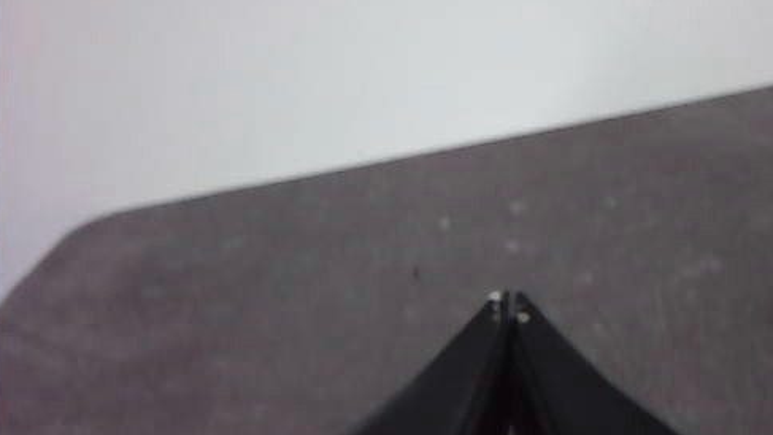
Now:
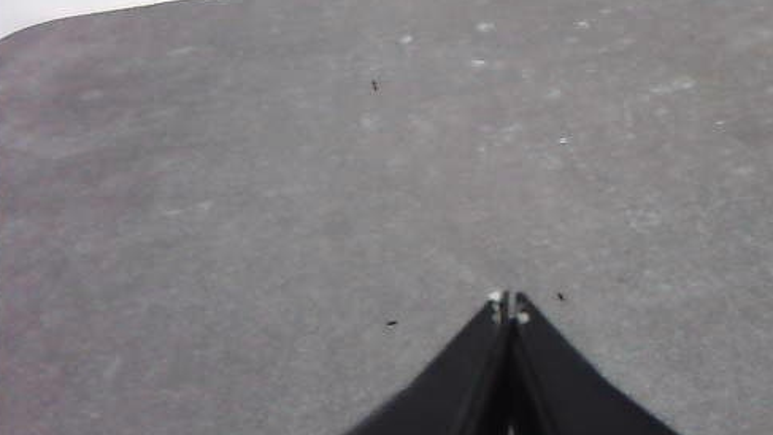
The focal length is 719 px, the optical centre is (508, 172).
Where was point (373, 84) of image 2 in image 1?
[414, 272]
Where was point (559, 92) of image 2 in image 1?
[591, 277]
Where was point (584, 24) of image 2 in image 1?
[612, 203]
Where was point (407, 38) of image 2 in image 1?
[445, 222]
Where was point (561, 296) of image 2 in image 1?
out of view
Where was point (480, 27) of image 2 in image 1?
[513, 208]
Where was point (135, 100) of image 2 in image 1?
[193, 296]
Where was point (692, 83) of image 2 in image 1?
[719, 264]
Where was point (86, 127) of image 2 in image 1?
[147, 326]
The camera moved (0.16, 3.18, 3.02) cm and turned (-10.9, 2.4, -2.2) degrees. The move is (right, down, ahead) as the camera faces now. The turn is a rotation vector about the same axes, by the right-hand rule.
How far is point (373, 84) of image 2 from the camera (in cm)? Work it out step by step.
Same point in image 1: (414, 272)
Lens distortion: small
Without the rotation = (414, 272) rotated by (10.9, -2.4, 2.2) degrees = (383, 131)
Parallax in y = 131 - 84 = 47 px
Pixels from centre = 131 - 172 = -41 px
Depth = (focal length · move down - pixels from centre · move ahead) / parallax = (719 · 3.18 - (-41) · 3.02) / 47 = (2286.42 - (-123.82)) / 47 = 2410.24 / 47 = 51.3 cm
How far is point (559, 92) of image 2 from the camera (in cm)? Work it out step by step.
Same point in image 1: (591, 277)
Lens distortion: small
Without the rotation = (591, 277) rotated by (10.9, -2.4, 2.2) degrees = (558, 142)
Parallax in y = 142 - 92 = 50 px
Pixels from centre = 142 - 172 = -30 px
Depth = (focal length · move down - pixels from centre · move ahead) / parallax = (719 · 3.18 - (-30) · 3.02) / 50 = (2286.42 - (-90.6)) / 50 = 2377.02 / 50 = 47.5 cm
